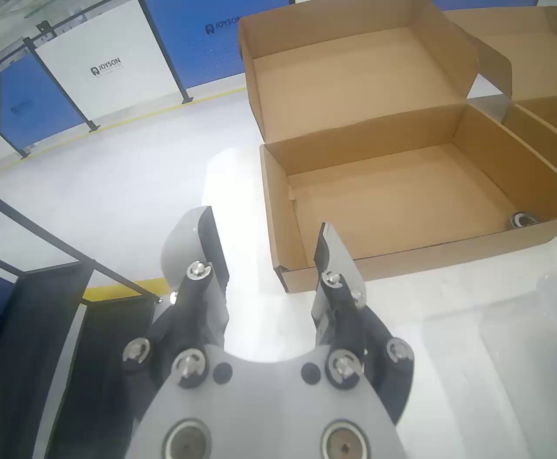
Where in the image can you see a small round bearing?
[521,219]

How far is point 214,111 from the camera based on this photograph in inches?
92.51

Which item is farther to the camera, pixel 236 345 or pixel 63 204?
pixel 63 204

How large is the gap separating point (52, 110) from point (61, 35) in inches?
44.46

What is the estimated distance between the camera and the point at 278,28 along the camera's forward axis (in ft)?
1.15

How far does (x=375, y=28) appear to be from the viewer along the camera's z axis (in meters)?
0.35

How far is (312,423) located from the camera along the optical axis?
0.05m

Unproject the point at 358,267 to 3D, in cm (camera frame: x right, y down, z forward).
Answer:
(9.0, 3.5, 20.4)

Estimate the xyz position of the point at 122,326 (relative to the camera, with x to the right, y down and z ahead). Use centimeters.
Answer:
(-72.1, 46.7, 100.2)

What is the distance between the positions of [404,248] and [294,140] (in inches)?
8.48

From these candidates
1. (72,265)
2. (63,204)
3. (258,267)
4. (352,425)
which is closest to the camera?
(352,425)

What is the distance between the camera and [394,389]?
0.207 feet

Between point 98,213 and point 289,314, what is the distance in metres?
2.02

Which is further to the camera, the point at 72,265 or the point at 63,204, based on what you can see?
the point at 63,204

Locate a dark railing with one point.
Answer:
(52,269)

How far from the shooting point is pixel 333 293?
86 millimetres

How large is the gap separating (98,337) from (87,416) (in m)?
0.34

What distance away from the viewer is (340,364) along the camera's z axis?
2.37 inches

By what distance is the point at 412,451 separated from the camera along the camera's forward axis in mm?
148
